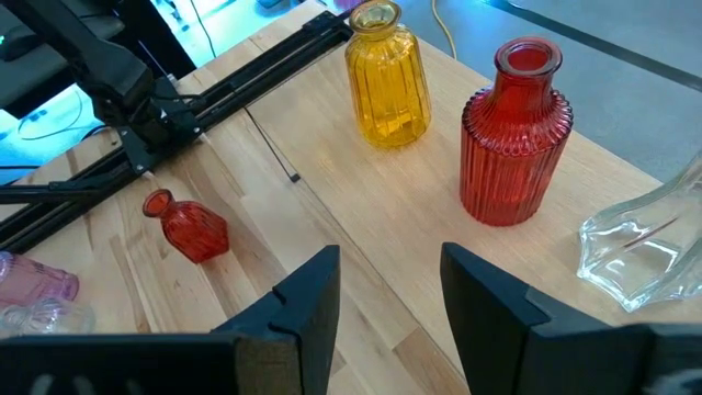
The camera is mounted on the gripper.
* **left-right and up-down from the gripper axis to the red vase near (518, 113):** right 0.07 m, up 0.03 m
* **wrist-cam vertical offset from the gripper's centerline to the yellow vase near (384, 60):** up 0.06 m
* **forward gap from the fingertips along the gripper's axis to the red vase near (518, 113):** 0.09 m
* **fingertips to the yellow vase near (384, 60) along approach axis:** 0.17 m
